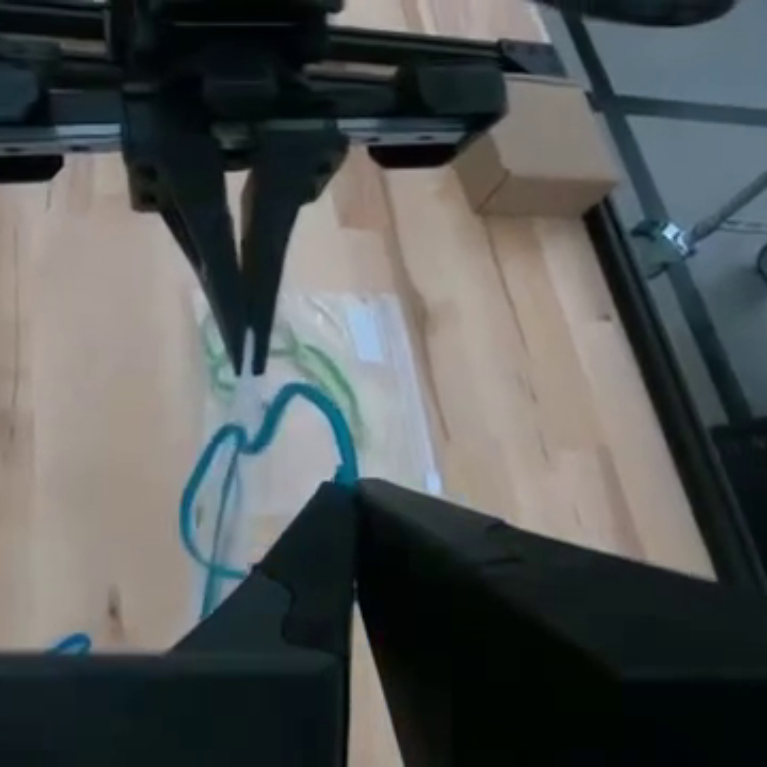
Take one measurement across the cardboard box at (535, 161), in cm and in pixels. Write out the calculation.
Real span ≈ 11.5 cm
Edge pixels: (534, 213), (539, 79)
Span in pixels = sqrt((539 - 534)^2 + (213 - 79)^2) = 134 px
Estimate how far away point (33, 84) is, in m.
0.205
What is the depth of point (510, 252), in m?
0.560
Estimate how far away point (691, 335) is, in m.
1.590
